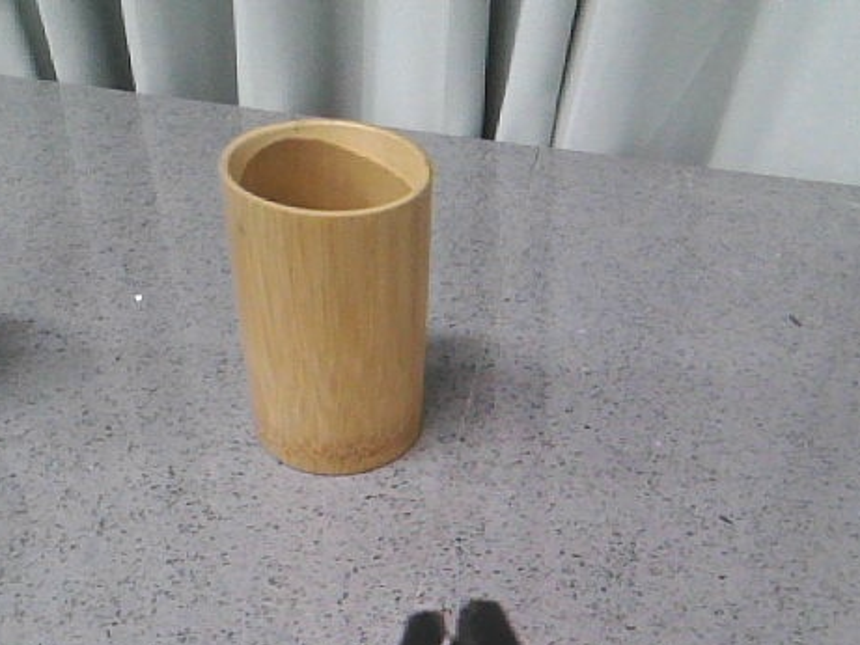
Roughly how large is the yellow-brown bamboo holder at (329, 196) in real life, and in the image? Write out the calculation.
Real size ~ 14.8 cm
Edges: (325, 120), (325, 472)
Size in pixels = 472 - 120 = 352 px
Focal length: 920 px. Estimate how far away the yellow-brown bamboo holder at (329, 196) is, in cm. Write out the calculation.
Depth = focal length * real size / size in pixels = 920 * 14.8 / 352 = 38.7 cm
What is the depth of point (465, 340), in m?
0.492
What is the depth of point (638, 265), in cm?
56.0
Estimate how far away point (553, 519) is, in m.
0.395
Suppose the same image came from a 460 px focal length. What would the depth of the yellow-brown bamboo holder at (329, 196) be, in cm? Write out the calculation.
Depth = focal length * real size / size in pixels = 460 * 14.8 / 352 = 19.3 cm
